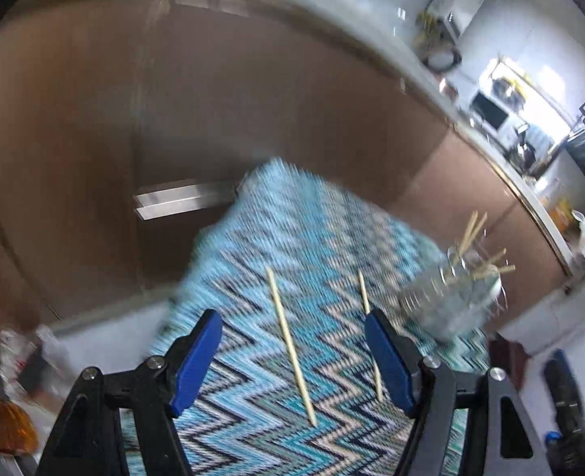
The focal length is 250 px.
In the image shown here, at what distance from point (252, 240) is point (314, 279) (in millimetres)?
100

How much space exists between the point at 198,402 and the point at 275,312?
0.135m

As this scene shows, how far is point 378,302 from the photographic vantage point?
1.160 feet

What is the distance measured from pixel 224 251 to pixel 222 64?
24.8 centimetres

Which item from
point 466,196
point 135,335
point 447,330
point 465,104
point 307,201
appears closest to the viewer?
point 447,330

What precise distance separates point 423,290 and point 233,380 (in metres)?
0.290

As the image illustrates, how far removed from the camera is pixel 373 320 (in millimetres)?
103

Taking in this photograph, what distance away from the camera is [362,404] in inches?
9.22

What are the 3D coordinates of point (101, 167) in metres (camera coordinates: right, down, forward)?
(-0.262, -0.100, 0.255)

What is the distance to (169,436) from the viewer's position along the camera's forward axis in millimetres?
43

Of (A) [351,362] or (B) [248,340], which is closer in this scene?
(B) [248,340]

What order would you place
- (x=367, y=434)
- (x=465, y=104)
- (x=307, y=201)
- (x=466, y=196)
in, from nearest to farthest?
(x=367, y=434)
(x=307, y=201)
(x=466, y=196)
(x=465, y=104)

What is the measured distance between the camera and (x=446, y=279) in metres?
0.302

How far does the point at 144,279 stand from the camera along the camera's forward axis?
0.512m

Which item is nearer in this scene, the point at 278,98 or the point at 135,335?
the point at 278,98

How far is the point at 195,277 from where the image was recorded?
27.0 cm

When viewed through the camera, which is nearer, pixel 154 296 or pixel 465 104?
pixel 154 296

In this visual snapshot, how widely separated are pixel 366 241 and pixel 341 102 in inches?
11.13

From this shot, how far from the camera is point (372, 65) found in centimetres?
38.5

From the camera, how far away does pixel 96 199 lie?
0.283 metres

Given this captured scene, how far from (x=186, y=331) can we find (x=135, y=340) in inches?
20.13

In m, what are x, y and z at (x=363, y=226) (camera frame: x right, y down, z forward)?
(0.138, -0.022, 0.467)

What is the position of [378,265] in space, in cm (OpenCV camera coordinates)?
(15.0, 4.7, 41.2)
